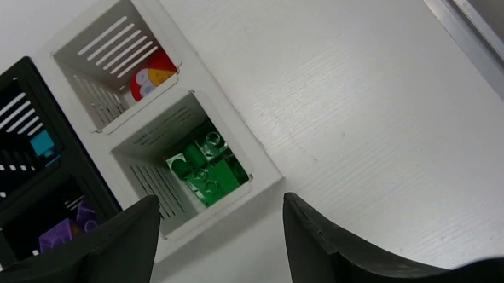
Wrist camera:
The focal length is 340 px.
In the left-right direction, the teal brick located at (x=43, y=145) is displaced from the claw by 18 centimetres to the left.
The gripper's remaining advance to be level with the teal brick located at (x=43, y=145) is 14 centimetres.
